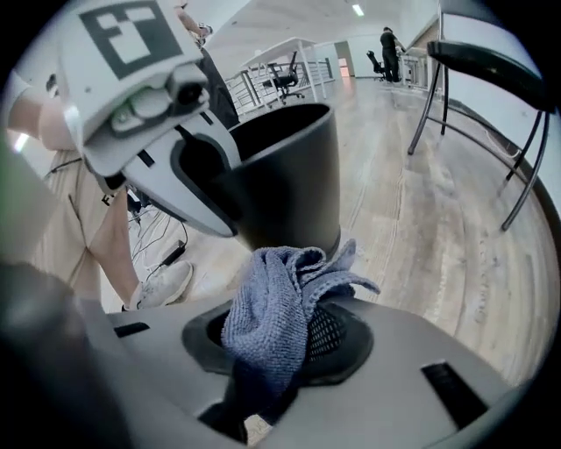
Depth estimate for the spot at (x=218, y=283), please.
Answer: 0.330 m.
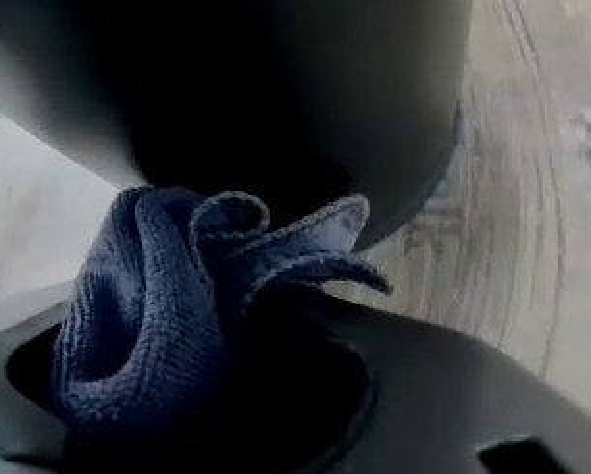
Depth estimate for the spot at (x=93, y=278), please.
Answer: 0.068 m.
